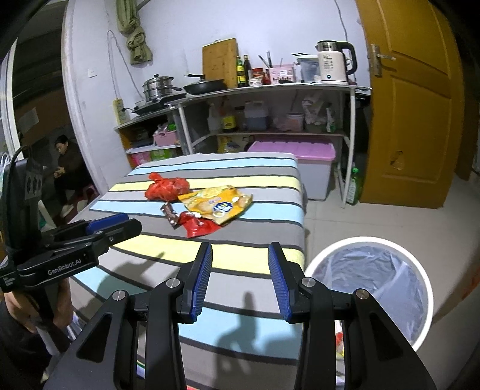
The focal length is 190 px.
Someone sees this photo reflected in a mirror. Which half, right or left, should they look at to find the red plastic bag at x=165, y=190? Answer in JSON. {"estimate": "right"}
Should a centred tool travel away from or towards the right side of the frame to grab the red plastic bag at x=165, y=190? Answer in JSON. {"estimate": "away from"}
